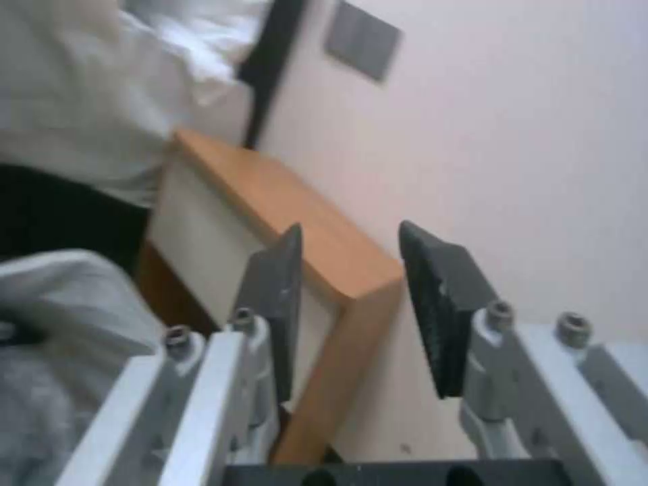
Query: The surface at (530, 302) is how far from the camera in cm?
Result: Around 61.9cm.
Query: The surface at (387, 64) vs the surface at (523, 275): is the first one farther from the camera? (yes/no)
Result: Yes.
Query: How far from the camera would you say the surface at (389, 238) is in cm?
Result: Around 73.6cm.
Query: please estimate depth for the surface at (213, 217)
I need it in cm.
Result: Around 52.9cm.
